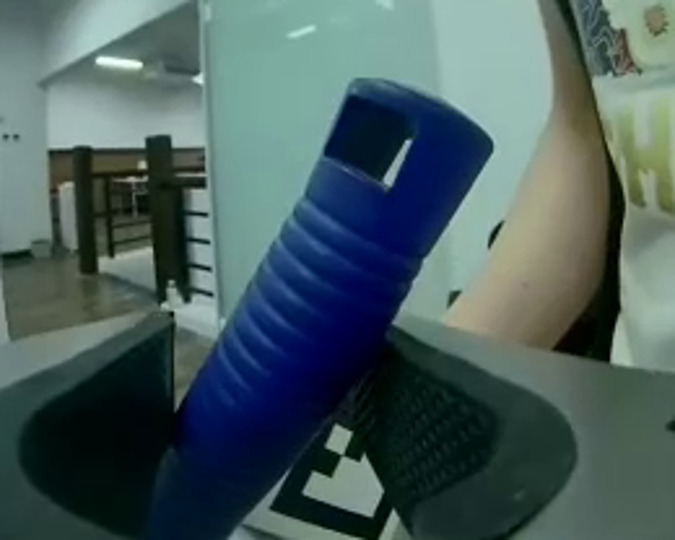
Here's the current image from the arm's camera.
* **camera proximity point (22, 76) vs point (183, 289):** point (183, 289)
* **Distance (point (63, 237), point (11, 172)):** 1.15 metres
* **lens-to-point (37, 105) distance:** 3.93 metres
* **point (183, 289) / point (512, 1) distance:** 2.65 metres
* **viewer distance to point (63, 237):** 4.60 metres
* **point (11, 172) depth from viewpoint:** 3.92 metres
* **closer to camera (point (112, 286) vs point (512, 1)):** point (512, 1)
